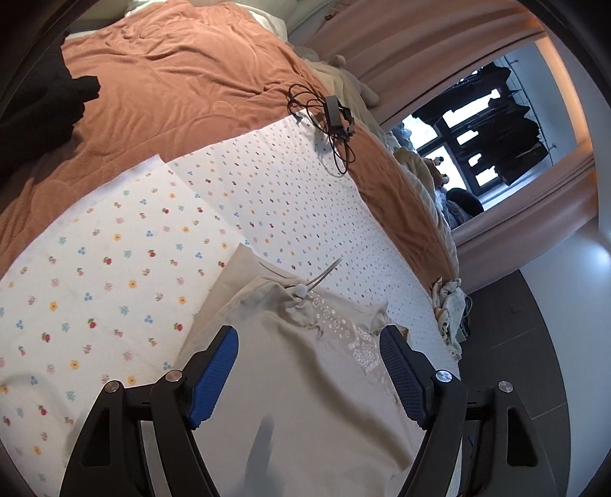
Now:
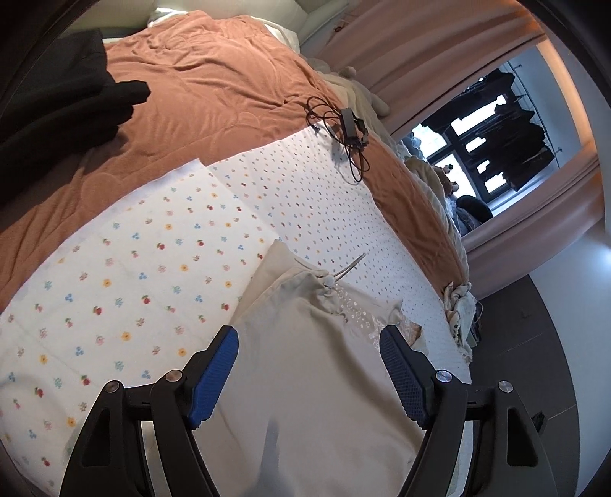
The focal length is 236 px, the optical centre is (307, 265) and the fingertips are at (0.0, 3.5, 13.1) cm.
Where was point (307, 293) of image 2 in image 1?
[275, 305]
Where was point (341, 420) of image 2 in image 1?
[314, 444]
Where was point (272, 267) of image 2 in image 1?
[234, 278]
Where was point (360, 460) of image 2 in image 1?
[335, 482]
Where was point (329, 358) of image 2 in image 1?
[300, 378]
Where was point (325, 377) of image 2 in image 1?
[294, 401]
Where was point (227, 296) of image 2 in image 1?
[180, 314]
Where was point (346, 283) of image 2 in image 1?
[324, 288]
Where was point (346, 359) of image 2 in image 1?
[320, 379]
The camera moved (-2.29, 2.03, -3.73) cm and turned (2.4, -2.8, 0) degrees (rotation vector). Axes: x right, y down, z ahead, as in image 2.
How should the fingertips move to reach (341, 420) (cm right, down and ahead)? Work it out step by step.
Match in image 1: (314, 444)
Lens distortion: too large to triangulate
Depth ~ 23.2 cm
Right of the camera ~ 4.1 cm
Down from the camera ~ 18.2 cm
Offset = (right, down, depth) - fingertips = (4.1, 18.2, 23.2) - (0.0, 3.5, 13.1) = (4.1, 14.7, 10.1) cm
Would closing now pinch that exact spot? no
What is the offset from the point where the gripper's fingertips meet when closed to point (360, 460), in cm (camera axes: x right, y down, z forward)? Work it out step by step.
Match in image 1: (335, 482)
Lens distortion: too large to triangulate
Depth ~ 21.4 cm
Right of the camera ~ 6.7 cm
Down from the camera ~ 24.3 cm
Offset = (right, down, depth) - fingertips = (6.7, 24.3, 21.4) - (0.0, 3.5, 13.1) = (6.7, 20.8, 8.3) cm
Would closing now pinch that exact spot? no
